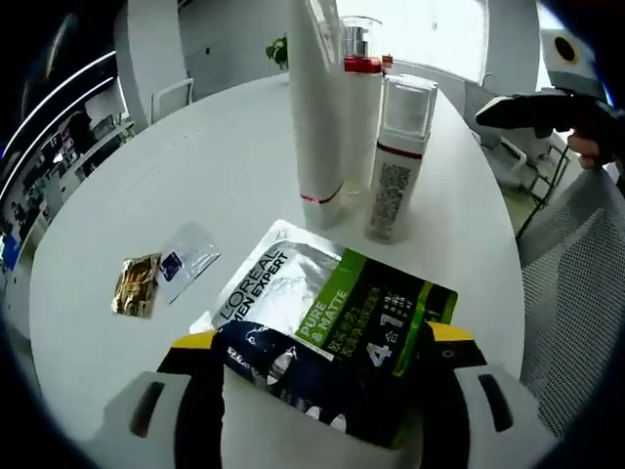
Could you tell me how far apart pixel x=383, y=177 and pixel x=232, y=230 really are? No need to be exact.
14 cm

Pixel x=308, y=229 — depth? No need to be exact.
18 cm

What's the distance to the white table located at x=225, y=167 from the camera position? No need to be exact.
25 cm

